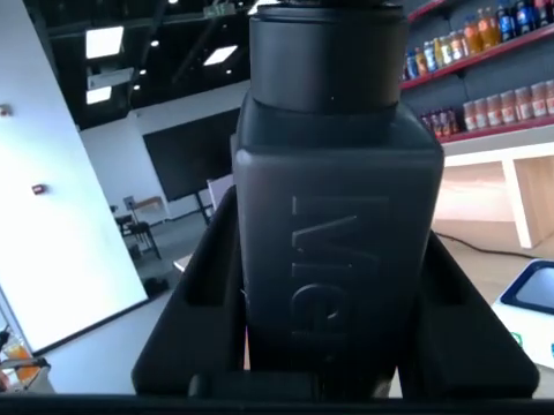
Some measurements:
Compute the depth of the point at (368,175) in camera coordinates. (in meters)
~0.06 meters

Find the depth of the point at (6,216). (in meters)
~3.17 meters

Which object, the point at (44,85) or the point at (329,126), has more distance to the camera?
The point at (44,85)

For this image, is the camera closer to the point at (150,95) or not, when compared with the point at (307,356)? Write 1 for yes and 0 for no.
0

